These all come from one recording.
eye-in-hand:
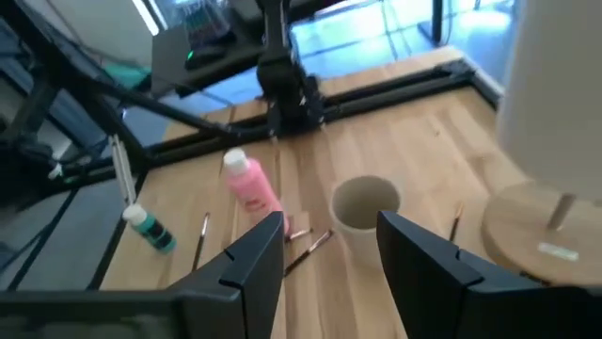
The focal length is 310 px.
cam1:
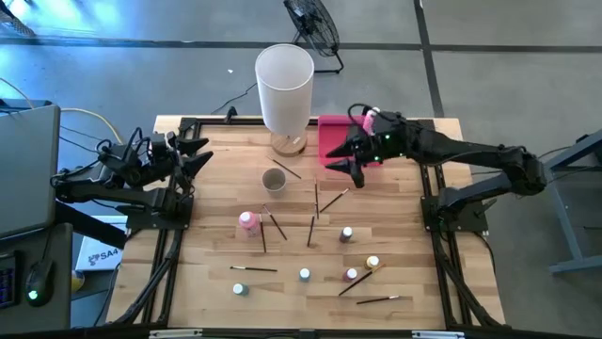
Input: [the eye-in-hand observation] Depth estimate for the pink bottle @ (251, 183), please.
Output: about 0.389 meters
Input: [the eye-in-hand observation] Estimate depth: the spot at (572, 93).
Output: about 0.186 meters
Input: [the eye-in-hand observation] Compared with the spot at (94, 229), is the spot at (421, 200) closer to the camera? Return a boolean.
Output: true
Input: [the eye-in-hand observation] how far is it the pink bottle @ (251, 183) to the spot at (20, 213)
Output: about 2.736 meters
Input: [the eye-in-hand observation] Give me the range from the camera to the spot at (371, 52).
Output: about 2.579 meters
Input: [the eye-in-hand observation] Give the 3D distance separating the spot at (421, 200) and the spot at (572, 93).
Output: about 0.289 meters
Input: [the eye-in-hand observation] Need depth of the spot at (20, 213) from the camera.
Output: about 2.207 meters
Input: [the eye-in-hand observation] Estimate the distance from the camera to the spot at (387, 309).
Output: about 0.365 meters
